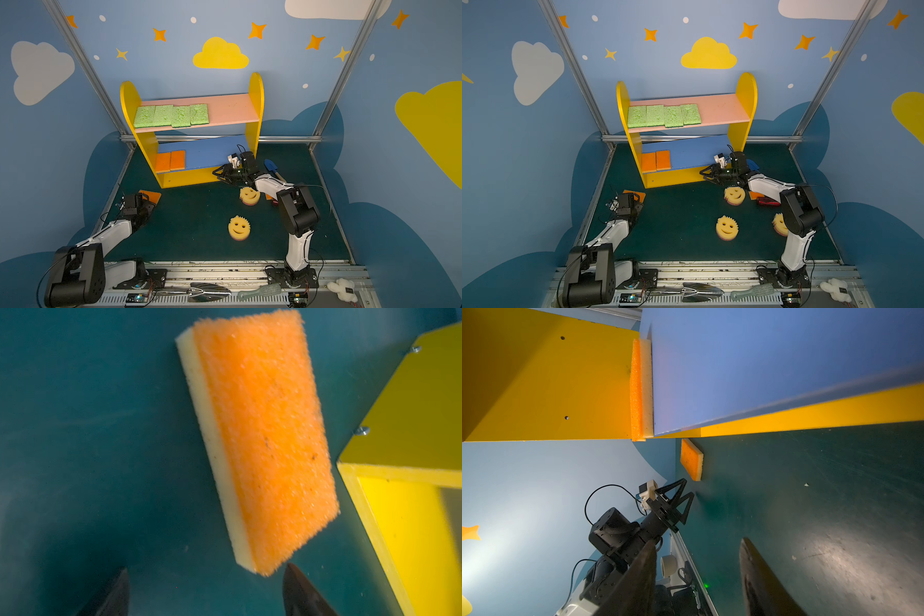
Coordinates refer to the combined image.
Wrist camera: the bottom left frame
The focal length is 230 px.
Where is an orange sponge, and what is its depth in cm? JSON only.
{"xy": [259, 443], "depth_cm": 11.3}
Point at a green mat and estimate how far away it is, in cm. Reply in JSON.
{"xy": [23, 393], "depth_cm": 8.3}
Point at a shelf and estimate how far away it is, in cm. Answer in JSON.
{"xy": [451, 393], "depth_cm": 16.3}
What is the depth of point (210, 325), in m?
0.099
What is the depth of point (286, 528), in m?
0.123
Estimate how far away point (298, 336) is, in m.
0.125
